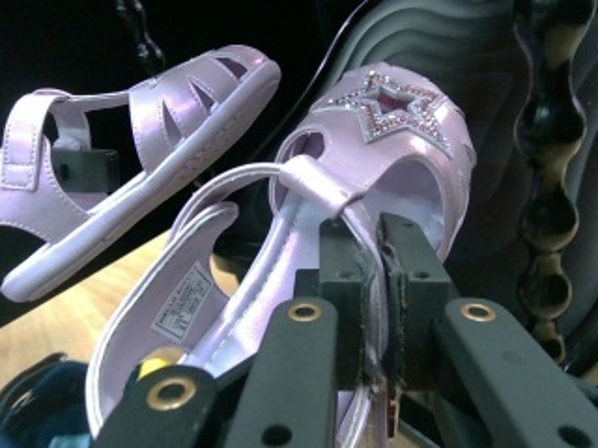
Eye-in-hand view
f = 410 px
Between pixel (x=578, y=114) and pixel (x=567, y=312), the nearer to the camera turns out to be pixel (x=578, y=114).
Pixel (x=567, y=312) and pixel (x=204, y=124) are 18.0 centimetres apart.
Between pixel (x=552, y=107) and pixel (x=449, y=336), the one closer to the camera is pixel (x=449, y=336).
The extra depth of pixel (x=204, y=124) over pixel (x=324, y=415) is 15.1 centimetres.
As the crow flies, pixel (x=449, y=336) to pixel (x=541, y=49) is 6.9 centimetres.
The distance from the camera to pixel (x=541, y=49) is 8.8 centimetres.
